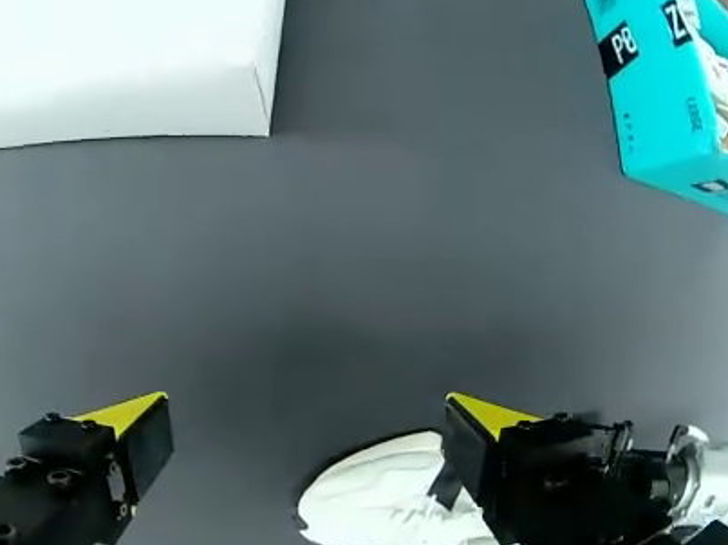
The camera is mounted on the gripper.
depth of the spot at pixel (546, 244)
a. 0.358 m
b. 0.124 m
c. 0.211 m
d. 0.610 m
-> a. 0.358 m
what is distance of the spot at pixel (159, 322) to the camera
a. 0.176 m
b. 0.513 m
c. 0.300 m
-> c. 0.300 m
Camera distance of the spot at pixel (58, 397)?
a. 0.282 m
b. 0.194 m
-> a. 0.282 m
